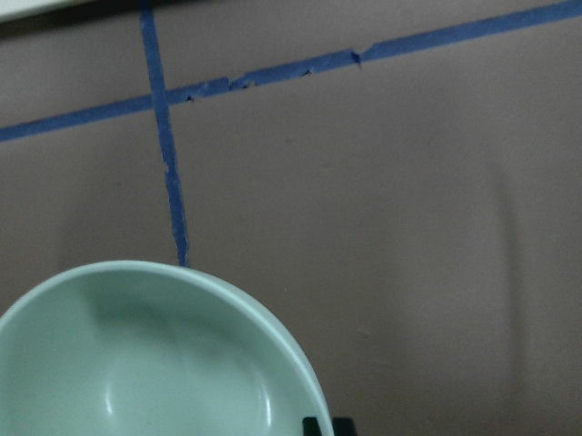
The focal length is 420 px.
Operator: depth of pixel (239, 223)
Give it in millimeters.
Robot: 265 mm
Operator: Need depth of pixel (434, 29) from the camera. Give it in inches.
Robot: 9.5 in
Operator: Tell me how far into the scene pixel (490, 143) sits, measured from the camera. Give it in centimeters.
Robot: 23.8 cm
